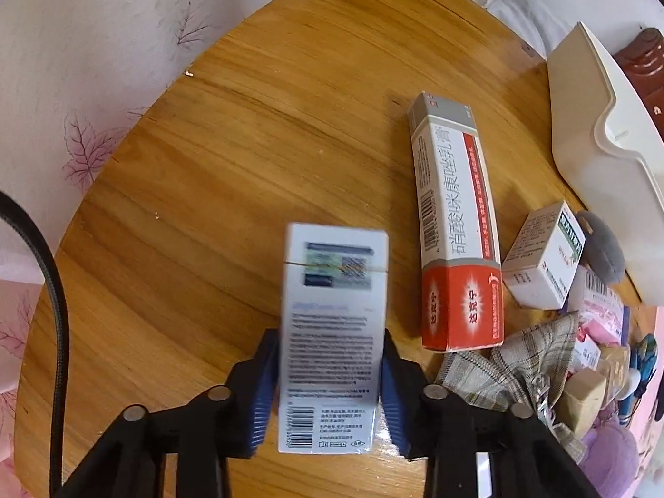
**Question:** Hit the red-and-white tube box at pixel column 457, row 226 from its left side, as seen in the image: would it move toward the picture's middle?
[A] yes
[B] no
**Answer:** B

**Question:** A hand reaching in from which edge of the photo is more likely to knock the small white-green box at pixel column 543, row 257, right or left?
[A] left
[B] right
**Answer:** B

